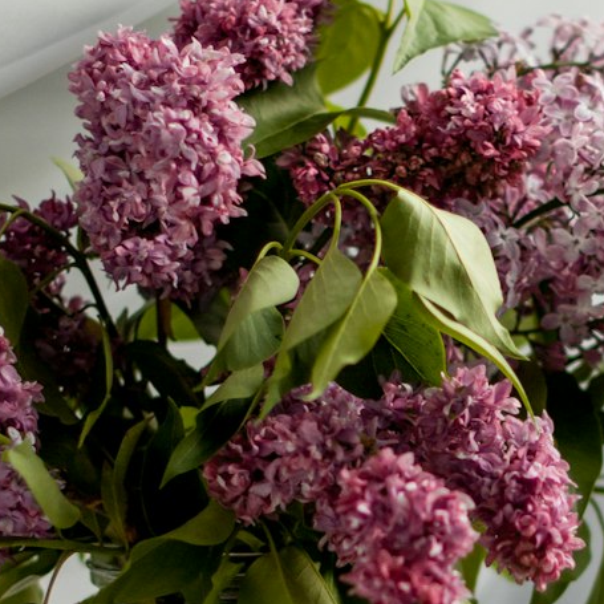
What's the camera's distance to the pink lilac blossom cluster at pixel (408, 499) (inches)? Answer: 22.1 inches from the camera.
